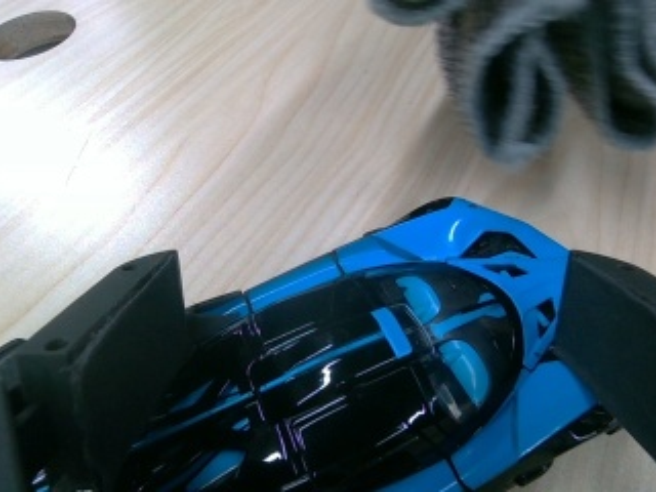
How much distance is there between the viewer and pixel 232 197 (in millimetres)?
163

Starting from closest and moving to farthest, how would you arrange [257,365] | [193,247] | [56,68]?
[257,365] < [193,247] < [56,68]

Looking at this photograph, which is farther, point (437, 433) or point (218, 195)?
point (218, 195)

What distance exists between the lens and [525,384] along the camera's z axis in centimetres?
8.8

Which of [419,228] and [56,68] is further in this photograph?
[56,68]

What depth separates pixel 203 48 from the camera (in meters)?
0.223

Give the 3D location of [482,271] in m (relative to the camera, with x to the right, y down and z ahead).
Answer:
(0.038, 0.006, 0.109)

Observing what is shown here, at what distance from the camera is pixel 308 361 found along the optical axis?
0.080 metres

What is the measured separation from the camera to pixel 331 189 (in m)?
0.163

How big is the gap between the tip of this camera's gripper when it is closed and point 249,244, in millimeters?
52

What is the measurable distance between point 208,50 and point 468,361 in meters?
0.198

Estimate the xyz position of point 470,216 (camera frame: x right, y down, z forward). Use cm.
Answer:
(3.7, -0.8, 11.5)

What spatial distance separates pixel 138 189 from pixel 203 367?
108mm

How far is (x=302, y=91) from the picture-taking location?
0.197 meters

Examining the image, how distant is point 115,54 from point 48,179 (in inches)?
3.43

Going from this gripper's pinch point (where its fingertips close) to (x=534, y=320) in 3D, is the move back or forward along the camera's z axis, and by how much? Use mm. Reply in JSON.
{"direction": "back", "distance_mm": 24}

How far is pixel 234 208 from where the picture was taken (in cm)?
16.0

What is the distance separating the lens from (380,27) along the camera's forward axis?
0.224 m

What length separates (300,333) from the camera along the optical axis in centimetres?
8.5

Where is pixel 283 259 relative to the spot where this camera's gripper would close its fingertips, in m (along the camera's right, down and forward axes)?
(-0.024, -0.003, 0.032)

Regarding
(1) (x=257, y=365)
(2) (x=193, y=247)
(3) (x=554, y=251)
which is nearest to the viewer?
(1) (x=257, y=365)

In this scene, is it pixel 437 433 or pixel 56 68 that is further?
pixel 56 68

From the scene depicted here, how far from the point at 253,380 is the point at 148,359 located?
0.060 feet

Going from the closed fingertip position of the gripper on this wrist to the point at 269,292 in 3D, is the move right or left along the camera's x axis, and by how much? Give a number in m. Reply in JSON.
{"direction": "left", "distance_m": 0.022}

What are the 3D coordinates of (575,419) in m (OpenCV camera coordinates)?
(0.045, 0.032, 0.081)

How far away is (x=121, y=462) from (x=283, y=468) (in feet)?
0.081
